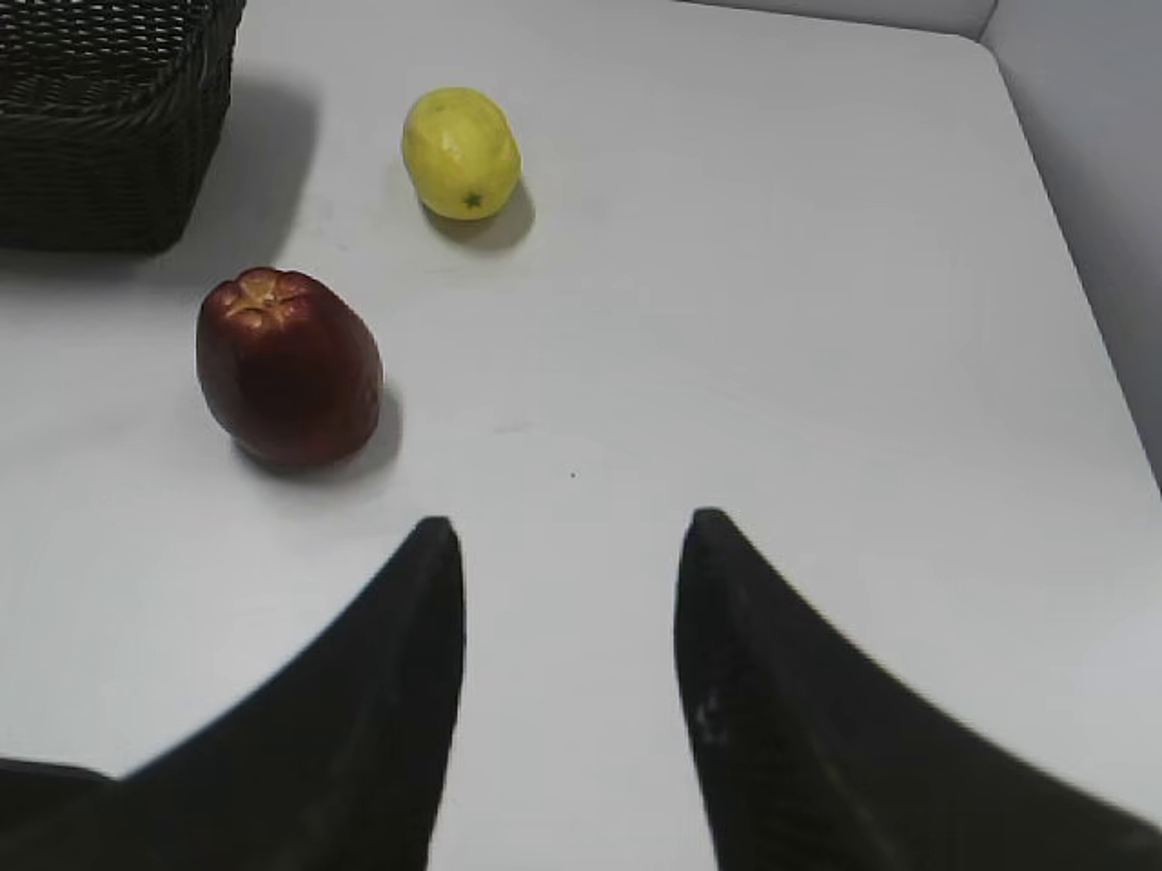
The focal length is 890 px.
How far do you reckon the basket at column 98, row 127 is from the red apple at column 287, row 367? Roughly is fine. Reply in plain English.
The Euclidean distance from the basket to the red apple measures 6 inches.

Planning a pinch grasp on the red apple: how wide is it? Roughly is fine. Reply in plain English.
The width across the red apple works out to 3 inches.

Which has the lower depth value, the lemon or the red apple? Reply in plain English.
Of the lemon and the red apple, the shallower in depth is the red apple.

